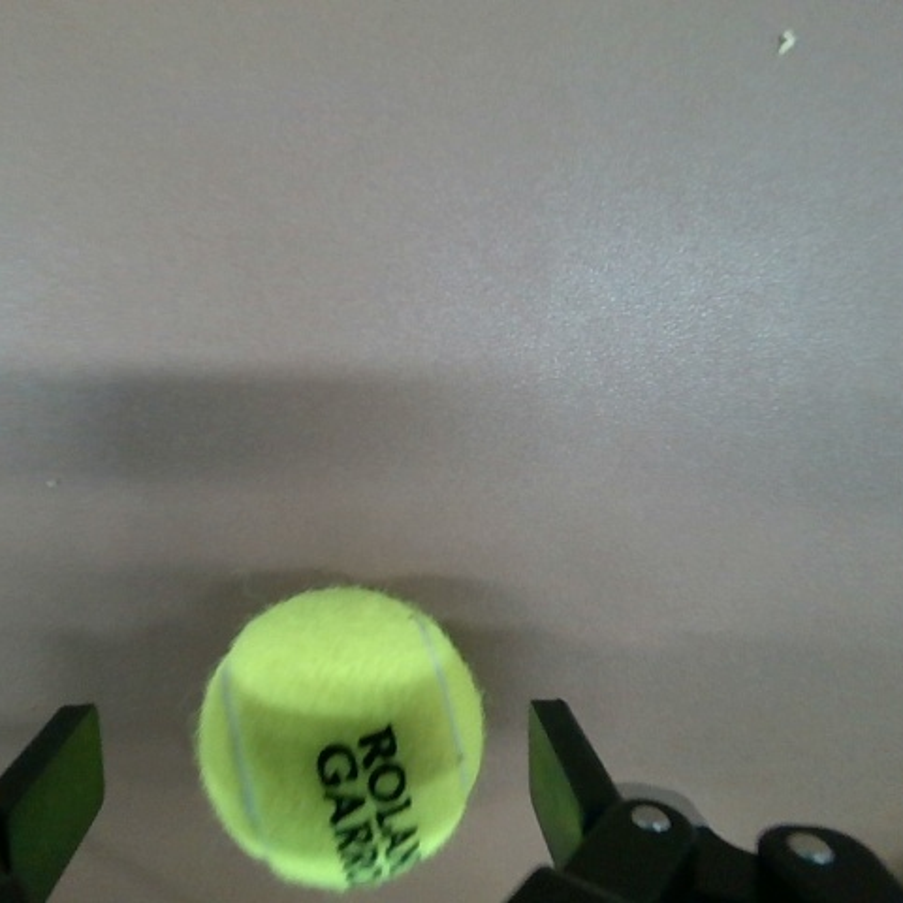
Query: In this picture, how far from the camera is the yellow-green tennis ball? Round it.
Result: 14 cm.
